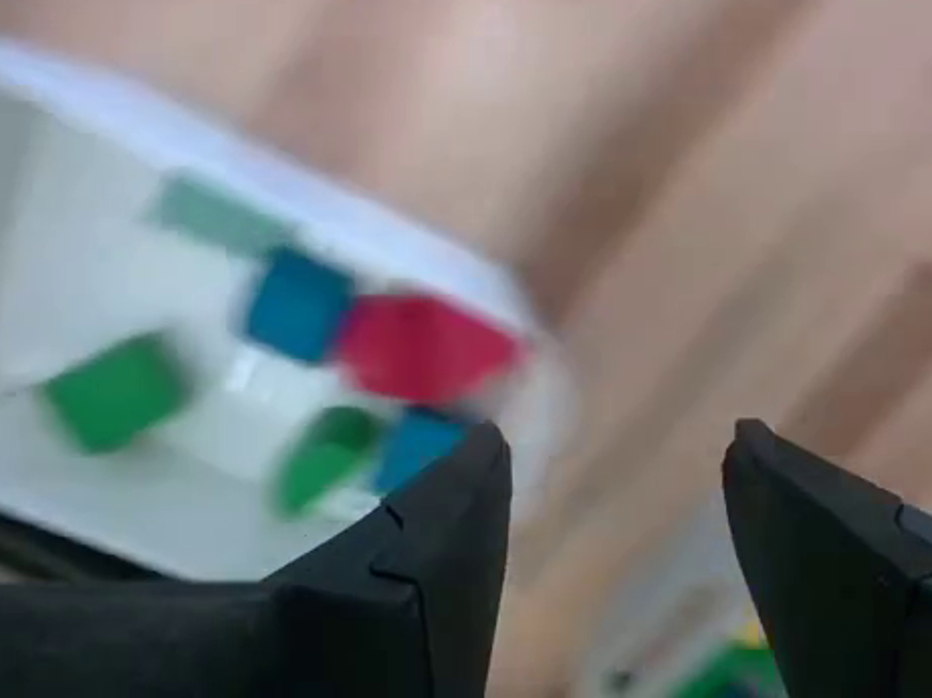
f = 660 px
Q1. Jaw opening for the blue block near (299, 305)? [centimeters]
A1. 2.9 cm

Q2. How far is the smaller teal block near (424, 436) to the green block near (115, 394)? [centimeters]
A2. 11.1 cm

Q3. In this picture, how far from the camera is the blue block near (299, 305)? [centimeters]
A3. 22.1 cm

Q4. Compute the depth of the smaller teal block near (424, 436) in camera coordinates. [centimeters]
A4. 23.7 cm

